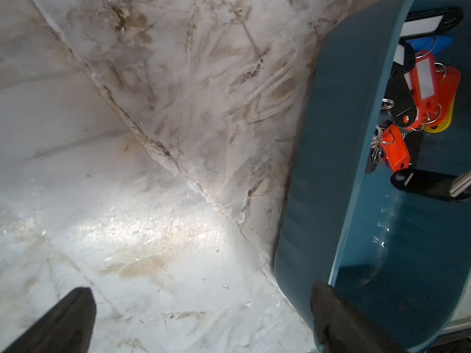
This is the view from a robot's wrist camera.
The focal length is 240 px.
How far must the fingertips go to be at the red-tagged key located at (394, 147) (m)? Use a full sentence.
The straight-line distance between the gripper tips and the red-tagged key located at (394, 147) is 0.210 meters.
